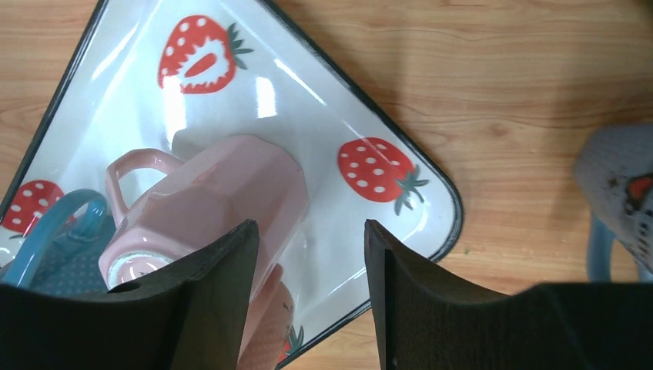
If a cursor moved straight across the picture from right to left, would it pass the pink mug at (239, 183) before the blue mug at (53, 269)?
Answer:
Yes
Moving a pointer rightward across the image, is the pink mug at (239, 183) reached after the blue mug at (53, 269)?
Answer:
Yes
